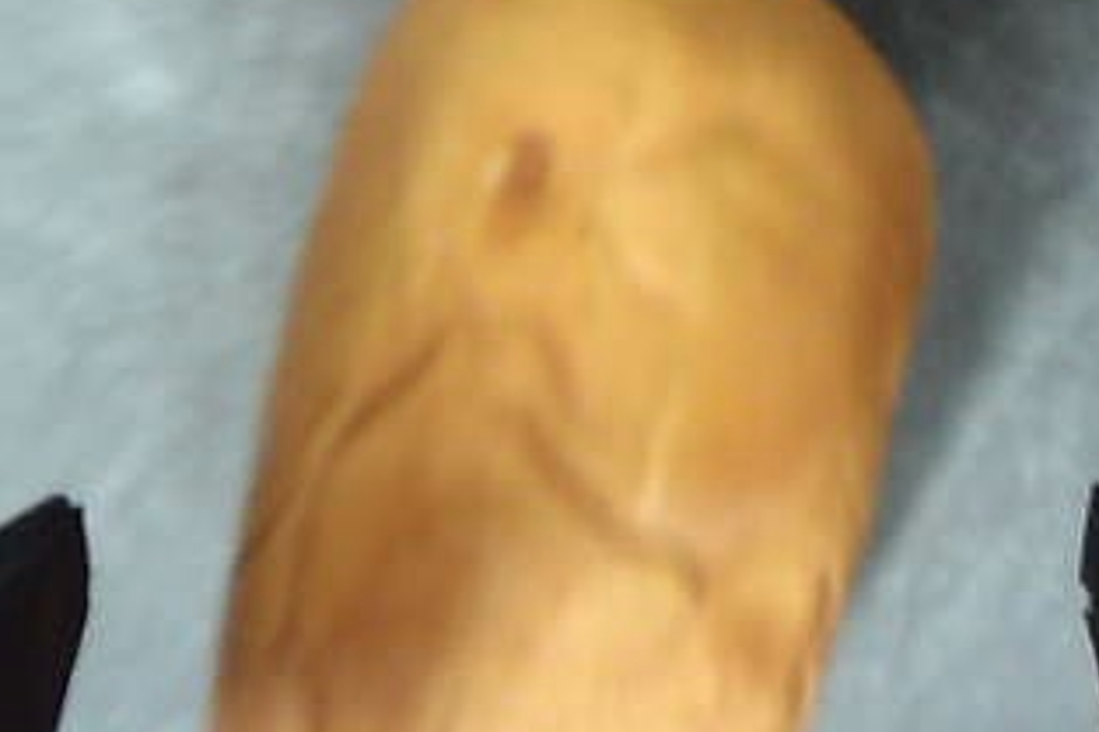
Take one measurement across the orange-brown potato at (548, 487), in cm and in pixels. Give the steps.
True size ≈ 4.6 cm
Edges: (267, 423), (854, 557)
Apparent size = √((854 - 267)² + (557 - 423)²) = 602 px
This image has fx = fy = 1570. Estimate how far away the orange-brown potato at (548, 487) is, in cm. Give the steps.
Distance = focal length · true size / apparent size = 1570 · 4.6 / 602 = 12.0 cm
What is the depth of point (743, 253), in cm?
10.9
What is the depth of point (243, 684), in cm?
12.3
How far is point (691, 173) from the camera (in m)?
0.110
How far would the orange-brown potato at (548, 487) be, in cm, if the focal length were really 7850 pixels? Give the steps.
Distance = focal length · true size / apparent size = 7850 · 4.6 / 602 = 60.0 cm
